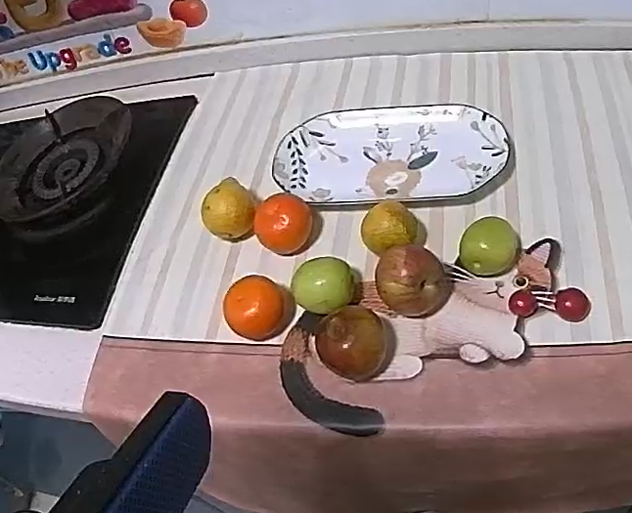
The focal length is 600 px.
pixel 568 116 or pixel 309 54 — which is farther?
pixel 309 54

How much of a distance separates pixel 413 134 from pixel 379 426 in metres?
0.370

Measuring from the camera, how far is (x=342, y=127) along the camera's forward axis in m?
0.748

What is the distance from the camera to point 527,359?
51.7cm

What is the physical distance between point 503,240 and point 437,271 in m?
0.072

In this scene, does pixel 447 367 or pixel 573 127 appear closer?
pixel 447 367

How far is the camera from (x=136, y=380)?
607 mm

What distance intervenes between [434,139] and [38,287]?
21.06 inches

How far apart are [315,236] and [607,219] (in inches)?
12.47

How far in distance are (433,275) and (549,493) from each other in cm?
26.1

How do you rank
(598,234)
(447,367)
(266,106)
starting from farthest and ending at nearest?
(266,106) > (598,234) > (447,367)

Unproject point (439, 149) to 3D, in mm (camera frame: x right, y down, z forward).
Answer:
(145, -128, 699)

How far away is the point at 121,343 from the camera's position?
2.100 ft

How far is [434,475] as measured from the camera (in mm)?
548

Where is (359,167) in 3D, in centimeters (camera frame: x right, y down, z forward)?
(5.0, -10.5, 71.0)

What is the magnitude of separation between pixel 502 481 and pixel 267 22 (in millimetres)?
694

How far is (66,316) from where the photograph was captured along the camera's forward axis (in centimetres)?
68.1

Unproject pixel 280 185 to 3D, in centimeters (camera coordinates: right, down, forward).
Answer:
(-4.2, -8.1, 69.4)

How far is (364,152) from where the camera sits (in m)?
0.722

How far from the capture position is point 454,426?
498 mm

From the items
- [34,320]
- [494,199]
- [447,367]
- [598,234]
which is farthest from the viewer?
[34,320]

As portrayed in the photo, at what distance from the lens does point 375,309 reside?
1.938ft

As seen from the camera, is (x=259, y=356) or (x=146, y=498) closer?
(x=146, y=498)
